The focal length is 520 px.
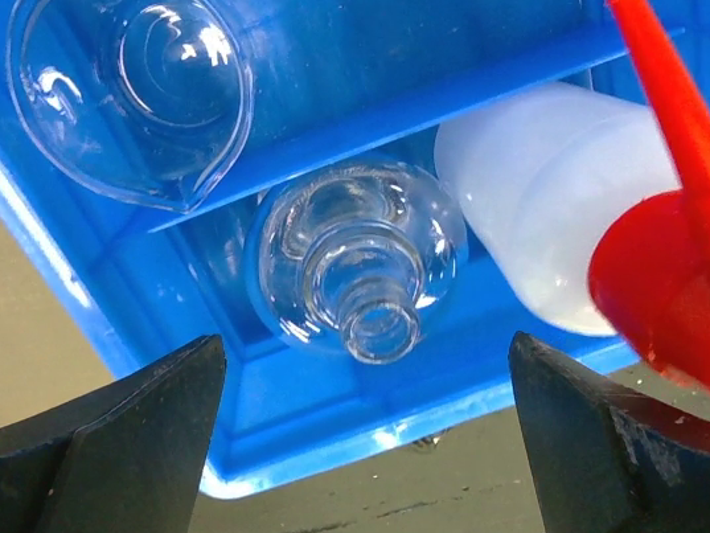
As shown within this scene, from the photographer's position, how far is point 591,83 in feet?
0.651

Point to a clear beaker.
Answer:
[128,82]

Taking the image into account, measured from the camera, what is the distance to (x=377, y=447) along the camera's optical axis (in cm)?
17.3

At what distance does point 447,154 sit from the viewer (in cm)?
18.6

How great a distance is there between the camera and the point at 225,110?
199 mm

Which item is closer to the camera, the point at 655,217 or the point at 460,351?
the point at 655,217

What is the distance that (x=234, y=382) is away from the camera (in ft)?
0.691

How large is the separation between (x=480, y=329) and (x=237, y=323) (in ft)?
0.351

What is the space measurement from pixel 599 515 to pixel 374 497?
22.7 cm

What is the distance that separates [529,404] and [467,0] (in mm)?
147

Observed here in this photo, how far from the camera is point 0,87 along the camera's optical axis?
12.7 cm

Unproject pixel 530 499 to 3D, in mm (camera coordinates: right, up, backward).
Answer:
(106, -140, -303)

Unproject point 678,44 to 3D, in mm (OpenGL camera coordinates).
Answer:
(94, 65, -149)

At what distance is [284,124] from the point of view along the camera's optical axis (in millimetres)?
203

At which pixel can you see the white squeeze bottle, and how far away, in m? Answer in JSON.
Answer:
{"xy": [546, 214], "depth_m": 0.130}

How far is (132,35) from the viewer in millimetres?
185

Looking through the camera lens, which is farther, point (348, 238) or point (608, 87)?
point (608, 87)

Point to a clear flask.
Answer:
[361,253]

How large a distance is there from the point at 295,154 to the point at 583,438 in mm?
125

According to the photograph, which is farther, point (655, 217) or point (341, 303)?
point (341, 303)
